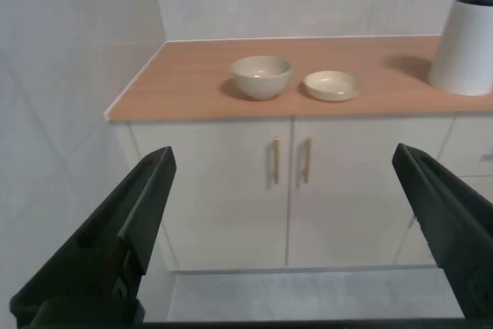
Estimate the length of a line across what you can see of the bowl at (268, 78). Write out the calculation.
Real span ≈ 11.7 cm
Opposite edges: (234, 78), (289, 78)
Span in pixels = 289 − 234 = 55 px
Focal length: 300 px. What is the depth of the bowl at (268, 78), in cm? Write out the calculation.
Distance = focal length × real span ÷ span in pixels = 300 × 11.7 ÷ 55 = 63.8 cm
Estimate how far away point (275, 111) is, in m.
0.640
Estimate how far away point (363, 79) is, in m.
0.767
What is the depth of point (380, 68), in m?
0.833
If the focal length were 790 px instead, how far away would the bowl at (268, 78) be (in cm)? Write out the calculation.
Distance = focal length × real span ÷ span in pixels = 790 × 11.7 ÷ 55 = 168.1 cm
